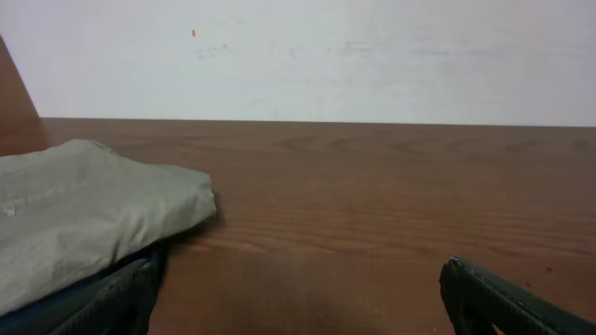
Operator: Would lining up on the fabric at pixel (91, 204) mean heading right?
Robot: no
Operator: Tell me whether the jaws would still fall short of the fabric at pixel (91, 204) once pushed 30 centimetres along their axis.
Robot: no
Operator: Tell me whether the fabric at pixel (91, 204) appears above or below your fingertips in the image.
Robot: above
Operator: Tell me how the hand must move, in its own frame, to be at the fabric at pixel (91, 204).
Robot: left by 18.7 centimetres, down by 7.6 centimetres and forward by 15.6 centimetres
